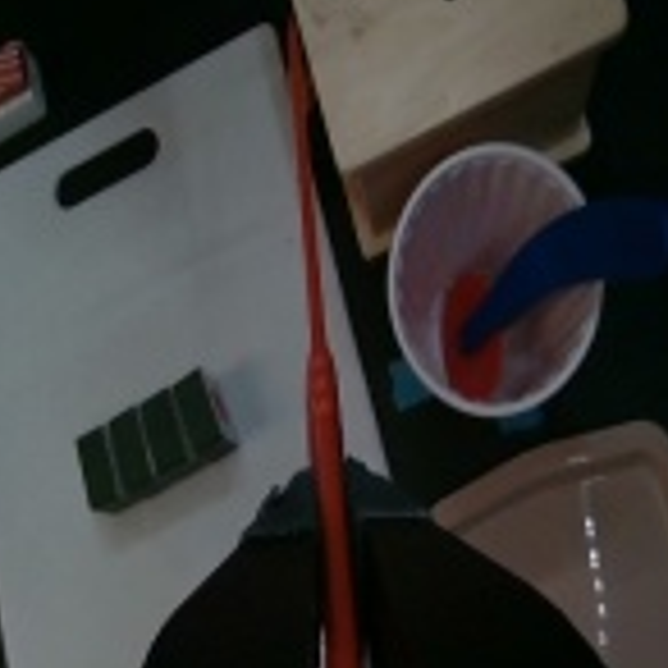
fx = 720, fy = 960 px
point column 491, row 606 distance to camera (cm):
8.8
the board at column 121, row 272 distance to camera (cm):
50.7
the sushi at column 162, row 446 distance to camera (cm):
43.6
